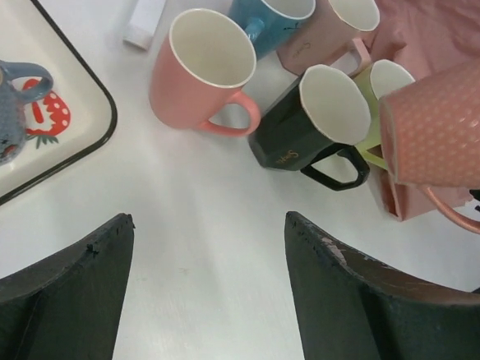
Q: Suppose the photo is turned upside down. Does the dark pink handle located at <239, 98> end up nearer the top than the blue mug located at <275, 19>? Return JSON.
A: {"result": "yes"}
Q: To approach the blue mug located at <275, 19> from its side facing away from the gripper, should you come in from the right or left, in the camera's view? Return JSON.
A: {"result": "right"}
